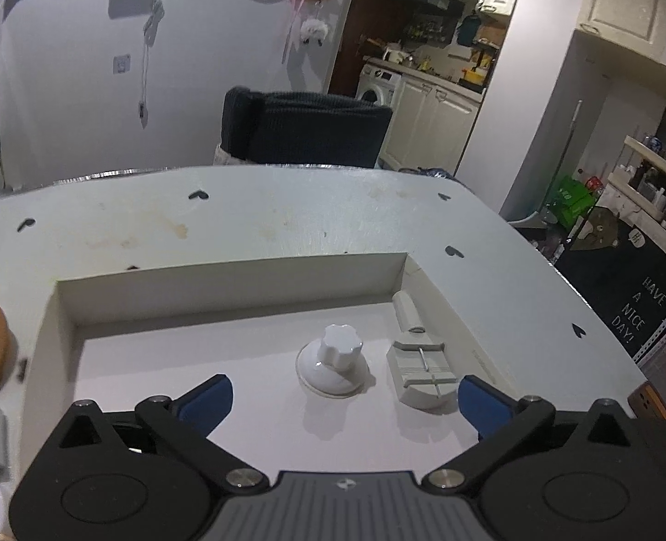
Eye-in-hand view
Straight-line distance, the spot at 335,362 to the spot at 119,59, in centimetres?

106.8

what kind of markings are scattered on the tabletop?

there are small dark heart shapes dotted around it.

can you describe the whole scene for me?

a gripper is reaching over a light table with an open white box on it, and a few white parts are sitting inside the box. behind the table there's a dark chair, and further back you can see a kitchen area with pale cabinets and a washing machine. a black board with white writing stands off to the right.

From where this photo was taken, how far away is the spot at 335,362, in centimetres?

23.1

What's the distance from my viewpoint to the handle at 409,314, in centimetres?

28.8

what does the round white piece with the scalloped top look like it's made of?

plastic

